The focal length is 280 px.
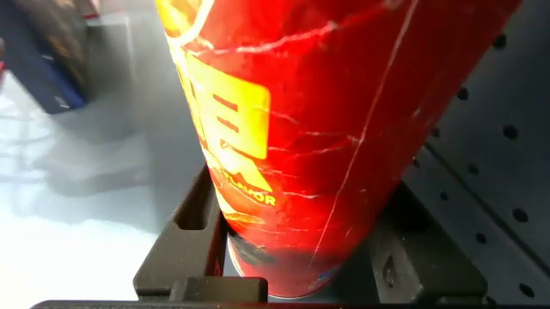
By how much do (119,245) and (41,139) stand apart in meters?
0.132

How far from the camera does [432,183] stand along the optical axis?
15.4cm

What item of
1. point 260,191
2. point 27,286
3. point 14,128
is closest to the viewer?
point 260,191

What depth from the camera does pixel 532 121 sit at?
0.101 metres

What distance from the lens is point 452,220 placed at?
0.485 feet

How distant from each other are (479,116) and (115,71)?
31.5 cm

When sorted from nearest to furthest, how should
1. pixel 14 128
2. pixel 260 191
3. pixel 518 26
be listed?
pixel 260 191 < pixel 518 26 < pixel 14 128

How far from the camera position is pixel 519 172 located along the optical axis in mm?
111

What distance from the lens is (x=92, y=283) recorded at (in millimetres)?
176

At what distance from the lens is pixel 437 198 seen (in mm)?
154

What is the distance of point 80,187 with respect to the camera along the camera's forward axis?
0.710 ft

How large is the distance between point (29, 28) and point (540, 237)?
319 millimetres

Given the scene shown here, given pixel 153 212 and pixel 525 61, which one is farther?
pixel 153 212

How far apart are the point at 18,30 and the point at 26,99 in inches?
4.00

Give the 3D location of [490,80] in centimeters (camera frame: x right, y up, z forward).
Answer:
(8.4, 2.9, 10.8)

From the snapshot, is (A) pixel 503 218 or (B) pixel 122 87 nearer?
(A) pixel 503 218

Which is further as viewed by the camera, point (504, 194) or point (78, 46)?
point (78, 46)

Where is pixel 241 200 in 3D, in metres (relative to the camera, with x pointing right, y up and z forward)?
(-0.008, -0.012, 0.073)

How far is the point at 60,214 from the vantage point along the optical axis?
0.204m

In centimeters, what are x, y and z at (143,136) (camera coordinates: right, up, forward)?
(-11.4, 1.5, 24.4)

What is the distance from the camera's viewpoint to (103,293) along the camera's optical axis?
0.171 metres

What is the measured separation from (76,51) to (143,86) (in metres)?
0.070

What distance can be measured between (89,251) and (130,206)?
38 millimetres
